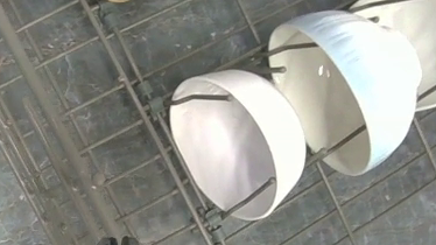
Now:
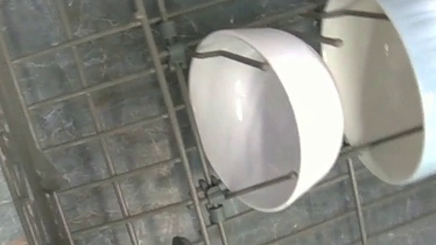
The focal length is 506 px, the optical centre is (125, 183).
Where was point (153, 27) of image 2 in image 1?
[134, 87]
